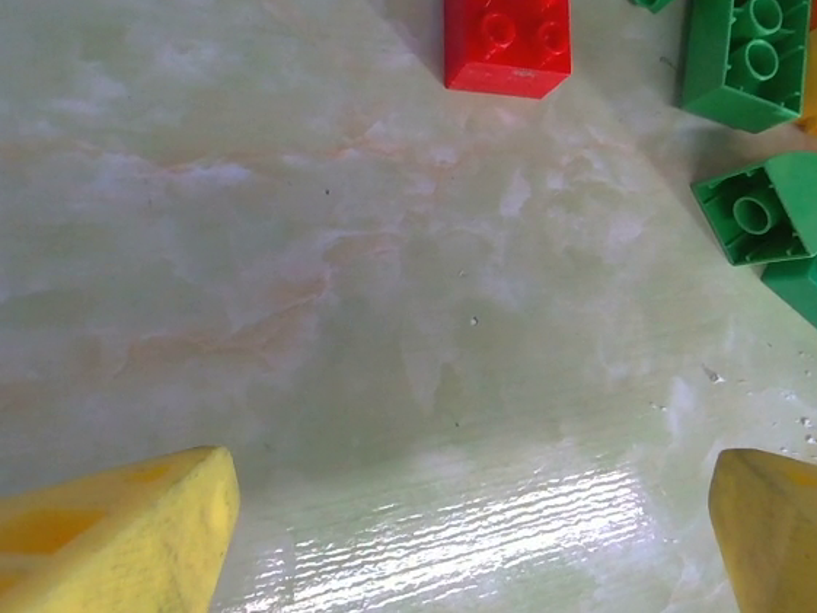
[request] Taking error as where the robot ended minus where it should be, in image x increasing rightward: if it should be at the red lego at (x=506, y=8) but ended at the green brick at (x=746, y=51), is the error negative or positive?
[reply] Positive
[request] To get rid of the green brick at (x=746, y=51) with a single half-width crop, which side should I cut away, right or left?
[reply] Right
